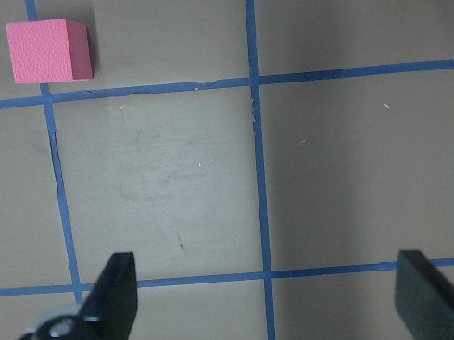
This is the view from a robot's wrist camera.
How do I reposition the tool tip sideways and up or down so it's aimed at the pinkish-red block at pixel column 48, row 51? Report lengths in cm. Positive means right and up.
[-20.3, 8.1]

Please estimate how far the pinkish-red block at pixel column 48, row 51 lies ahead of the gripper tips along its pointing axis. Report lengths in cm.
28.9

